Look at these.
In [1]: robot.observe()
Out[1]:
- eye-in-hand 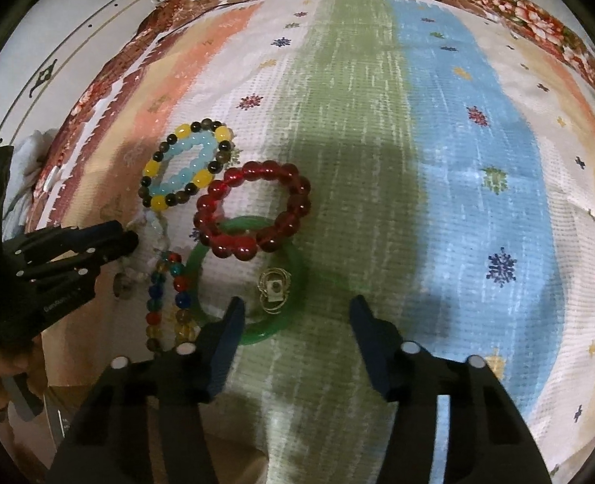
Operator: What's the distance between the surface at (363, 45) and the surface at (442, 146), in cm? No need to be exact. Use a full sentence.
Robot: The actual distance between the surface at (363, 45) and the surface at (442, 146) is close to 15cm.
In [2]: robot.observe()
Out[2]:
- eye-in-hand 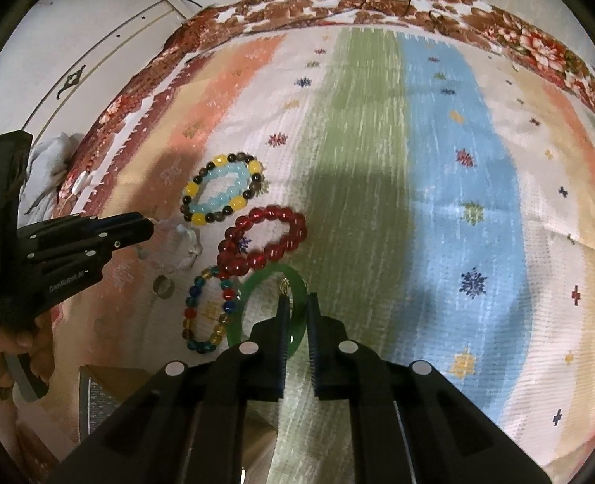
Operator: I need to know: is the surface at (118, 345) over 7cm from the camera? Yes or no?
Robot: Yes.
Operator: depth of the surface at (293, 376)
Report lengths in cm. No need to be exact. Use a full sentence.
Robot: The surface at (293, 376) sits 15cm from the camera.
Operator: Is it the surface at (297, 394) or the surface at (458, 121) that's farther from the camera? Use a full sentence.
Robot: Between the surface at (297, 394) and the surface at (458, 121), the object deeper in the scene is the surface at (458, 121).
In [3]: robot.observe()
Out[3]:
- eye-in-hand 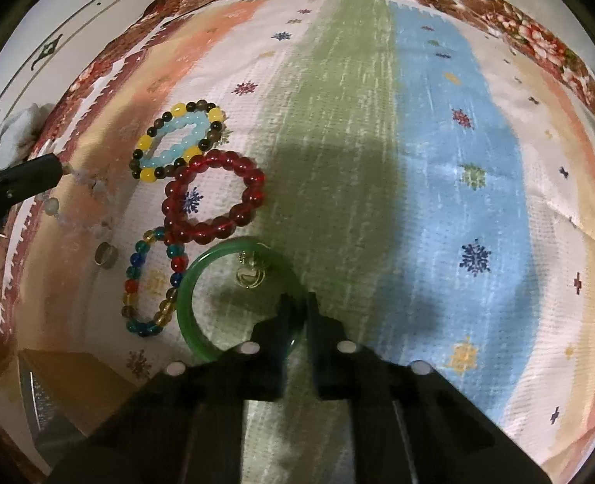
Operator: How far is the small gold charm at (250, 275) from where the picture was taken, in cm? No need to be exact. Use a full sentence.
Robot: From the viewpoint of this photo, the small gold charm at (250, 275) is 13cm away.
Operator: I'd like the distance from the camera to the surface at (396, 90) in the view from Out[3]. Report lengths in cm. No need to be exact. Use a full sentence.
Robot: From where the picture was taken, the surface at (396, 90) in the view from Out[3] is about 16cm away.
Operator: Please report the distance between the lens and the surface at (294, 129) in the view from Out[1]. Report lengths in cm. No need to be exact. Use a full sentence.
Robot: The surface at (294, 129) in the view from Out[1] sits 16cm from the camera.
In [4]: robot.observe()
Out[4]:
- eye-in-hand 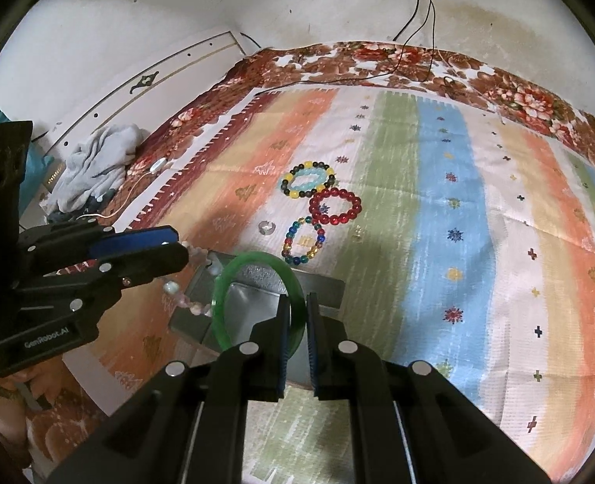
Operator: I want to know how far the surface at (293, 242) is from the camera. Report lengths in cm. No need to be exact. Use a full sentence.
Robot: The distance between the lens and the surface at (293, 242) is 31cm.
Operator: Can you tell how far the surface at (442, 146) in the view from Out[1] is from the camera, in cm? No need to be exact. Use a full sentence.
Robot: The depth of the surface at (442, 146) in the view from Out[1] is 13cm.
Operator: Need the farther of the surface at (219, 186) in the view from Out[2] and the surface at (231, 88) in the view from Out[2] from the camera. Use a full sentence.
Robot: Of the pair the surface at (219, 186) in the view from Out[2] and the surface at (231, 88) in the view from Out[2], the one farther out is the surface at (231, 88) in the view from Out[2].
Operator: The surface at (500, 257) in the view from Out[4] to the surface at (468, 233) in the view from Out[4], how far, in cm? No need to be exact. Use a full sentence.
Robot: The distance from the surface at (500, 257) in the view from Out[4] to the surface at (468, 233) in the view from Out[4] is 6cm.
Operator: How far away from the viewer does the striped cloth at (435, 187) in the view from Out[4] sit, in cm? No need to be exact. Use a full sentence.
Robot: The range from the camera to the striped cloth at (435, 187) in the view from Out[4] is 32cm.
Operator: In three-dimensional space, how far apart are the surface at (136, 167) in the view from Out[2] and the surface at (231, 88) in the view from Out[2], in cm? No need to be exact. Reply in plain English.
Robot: Straight-line distance, the surface at (136, 167) in the view from Out[2] to the surface at (231, 88) in the view from Out[2]: 19cm.
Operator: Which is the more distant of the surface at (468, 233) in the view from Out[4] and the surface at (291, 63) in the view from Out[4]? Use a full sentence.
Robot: Out of the surface at (468, 233) in the view from Out[4] and the surface at (291, 63) in the view from Out[4], the one further from the camera is the surface at (291, 63) in the view from Out[4].
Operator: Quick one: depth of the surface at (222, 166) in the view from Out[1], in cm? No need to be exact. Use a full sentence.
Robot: The z-distance from the camera to the surface at (222, 166) in the view from Out[1] is 16cm.
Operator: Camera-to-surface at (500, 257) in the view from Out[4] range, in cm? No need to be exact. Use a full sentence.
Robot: Measured from the camera, the surface at (500, 257) in the view from Out[4] is 23cm away.
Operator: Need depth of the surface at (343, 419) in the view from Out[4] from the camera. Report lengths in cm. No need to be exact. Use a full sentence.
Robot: The z-distance from the camera to the surface at (343, 419) in the view from Out[4] is 17cm.
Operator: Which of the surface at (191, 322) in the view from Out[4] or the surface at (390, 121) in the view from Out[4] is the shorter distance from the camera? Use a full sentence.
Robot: Between the surface at (191, 322) in the view from Out[4] and the surface at (390, 121) in the view from Out[4], the lens is nearest to the surface at (191, 322) in the view from Out[4].
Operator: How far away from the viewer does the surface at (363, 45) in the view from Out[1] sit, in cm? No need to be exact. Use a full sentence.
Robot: From the lens, the surface at (363, 45) in the view from Out[1] is about 18cm away.
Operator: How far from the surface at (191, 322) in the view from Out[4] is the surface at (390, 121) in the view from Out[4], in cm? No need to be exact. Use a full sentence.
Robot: Measured in 3D, the distance from the surface at (390, 121) in the view from Out[4] to the surface at (191, 322) in the view from Out[4] is 51cm.
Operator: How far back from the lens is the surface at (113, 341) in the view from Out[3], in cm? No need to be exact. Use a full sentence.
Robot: The depth of the surface at (113, 341) in the view from Out[3] is 12cm.
